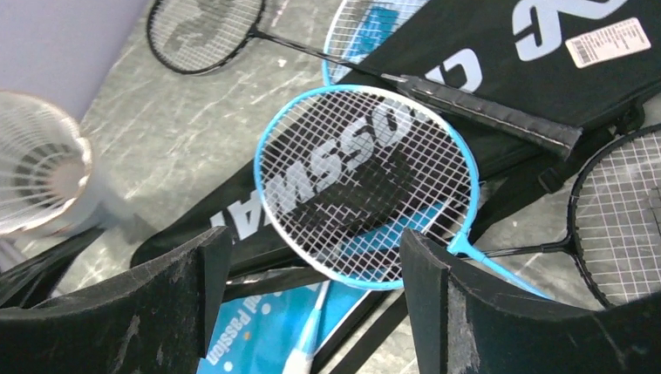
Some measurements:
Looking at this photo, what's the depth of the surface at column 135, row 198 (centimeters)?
54.9

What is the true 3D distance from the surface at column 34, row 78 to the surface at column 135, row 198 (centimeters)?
25.0

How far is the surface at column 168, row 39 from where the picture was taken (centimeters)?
60.4

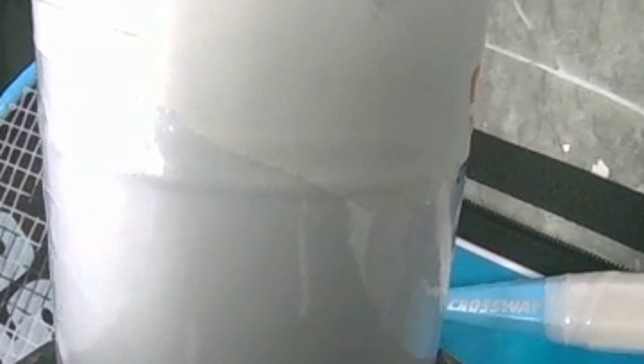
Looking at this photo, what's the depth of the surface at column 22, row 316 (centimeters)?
34.1

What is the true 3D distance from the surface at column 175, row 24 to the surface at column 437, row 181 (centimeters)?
3.9

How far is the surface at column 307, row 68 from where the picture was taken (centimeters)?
8.7

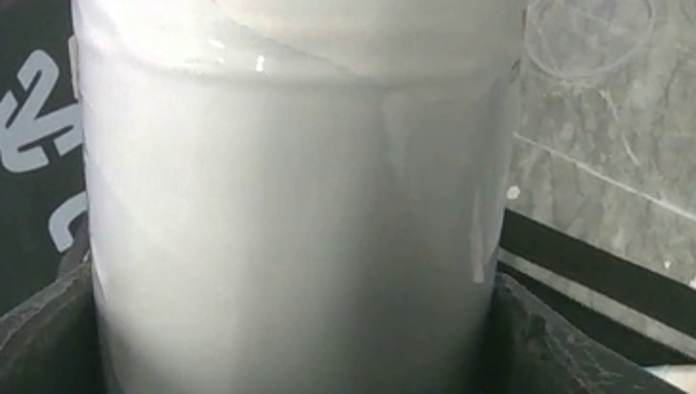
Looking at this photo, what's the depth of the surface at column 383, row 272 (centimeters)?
10.3

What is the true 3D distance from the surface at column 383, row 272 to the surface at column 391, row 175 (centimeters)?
1.3

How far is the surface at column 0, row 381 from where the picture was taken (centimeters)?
9.1

